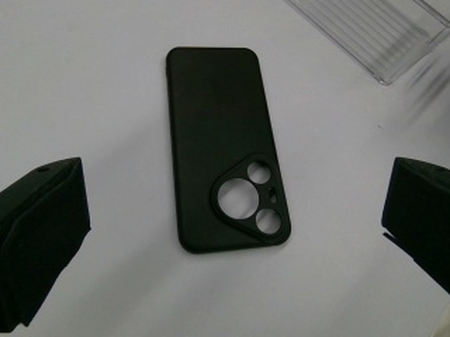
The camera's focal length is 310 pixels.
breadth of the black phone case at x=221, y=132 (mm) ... 75
